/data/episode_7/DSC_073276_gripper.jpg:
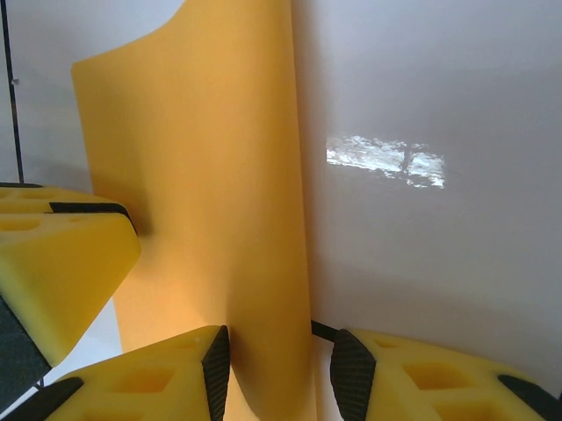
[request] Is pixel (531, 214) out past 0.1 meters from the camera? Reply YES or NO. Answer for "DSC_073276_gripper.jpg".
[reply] NO
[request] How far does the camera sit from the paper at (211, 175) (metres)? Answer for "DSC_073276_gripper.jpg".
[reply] 0.088 meters
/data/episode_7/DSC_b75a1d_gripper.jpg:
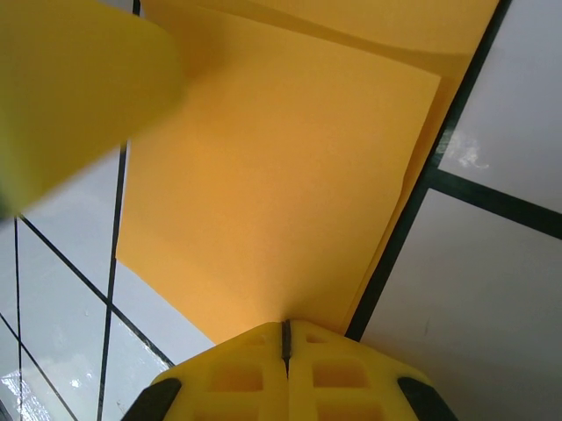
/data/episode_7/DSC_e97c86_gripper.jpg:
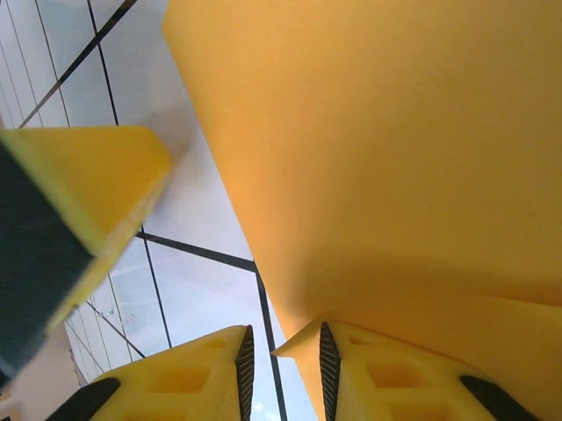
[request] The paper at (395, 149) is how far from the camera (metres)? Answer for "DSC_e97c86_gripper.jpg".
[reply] 0.068 meters
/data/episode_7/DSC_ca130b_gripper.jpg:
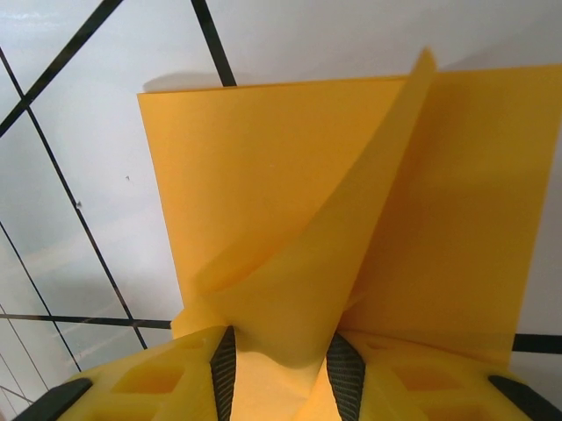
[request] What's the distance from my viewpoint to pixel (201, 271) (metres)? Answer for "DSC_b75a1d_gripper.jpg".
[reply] 0.111 meters
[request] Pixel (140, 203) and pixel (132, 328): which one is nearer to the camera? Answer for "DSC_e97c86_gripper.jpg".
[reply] pixel (140, 203)
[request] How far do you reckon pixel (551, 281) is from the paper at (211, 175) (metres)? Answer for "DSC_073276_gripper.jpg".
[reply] 0.075 meters
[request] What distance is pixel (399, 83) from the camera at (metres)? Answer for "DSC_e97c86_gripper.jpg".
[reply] 0.064 meters
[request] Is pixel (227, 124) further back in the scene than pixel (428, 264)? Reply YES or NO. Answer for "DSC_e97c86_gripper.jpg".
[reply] YES
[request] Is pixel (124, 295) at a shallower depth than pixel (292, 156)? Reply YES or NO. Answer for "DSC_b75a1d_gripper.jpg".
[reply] NO
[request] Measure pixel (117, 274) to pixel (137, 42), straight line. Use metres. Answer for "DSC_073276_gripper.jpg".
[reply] 0.068 meters
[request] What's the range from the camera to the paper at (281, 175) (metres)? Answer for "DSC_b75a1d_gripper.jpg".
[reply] 0.086 meters
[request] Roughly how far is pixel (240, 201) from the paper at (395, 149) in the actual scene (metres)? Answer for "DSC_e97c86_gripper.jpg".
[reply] 0.057 meters
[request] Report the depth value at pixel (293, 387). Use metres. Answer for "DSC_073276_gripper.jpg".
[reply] 0.088 meters
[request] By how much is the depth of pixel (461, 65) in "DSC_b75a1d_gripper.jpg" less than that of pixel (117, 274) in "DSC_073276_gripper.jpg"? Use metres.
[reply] 0.041 meters
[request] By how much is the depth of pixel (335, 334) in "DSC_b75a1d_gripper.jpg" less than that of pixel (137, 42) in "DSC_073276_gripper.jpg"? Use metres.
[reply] 0.020 meters
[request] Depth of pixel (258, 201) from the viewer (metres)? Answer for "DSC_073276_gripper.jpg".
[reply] 0.079 meters
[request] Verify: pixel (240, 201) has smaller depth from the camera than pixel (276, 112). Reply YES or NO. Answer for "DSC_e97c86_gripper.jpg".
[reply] NO
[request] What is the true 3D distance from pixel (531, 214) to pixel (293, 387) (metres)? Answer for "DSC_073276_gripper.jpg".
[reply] 0.066 meters
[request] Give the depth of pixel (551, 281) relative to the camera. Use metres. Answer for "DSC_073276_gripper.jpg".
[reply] 0.064 meters
